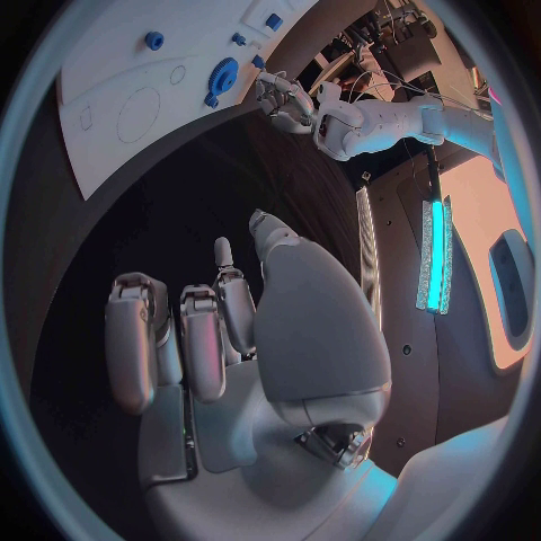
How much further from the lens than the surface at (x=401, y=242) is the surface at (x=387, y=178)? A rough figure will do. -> 3 feet.
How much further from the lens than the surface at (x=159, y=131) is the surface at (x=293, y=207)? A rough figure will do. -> 3 feet.
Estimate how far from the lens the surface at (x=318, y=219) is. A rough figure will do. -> 4 feet.
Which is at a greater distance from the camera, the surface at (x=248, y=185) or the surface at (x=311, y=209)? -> The surface at (x=311, y=209).
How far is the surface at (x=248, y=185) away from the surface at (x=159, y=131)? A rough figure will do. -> 2 feet.
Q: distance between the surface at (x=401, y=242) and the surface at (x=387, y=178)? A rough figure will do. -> 6 feet.
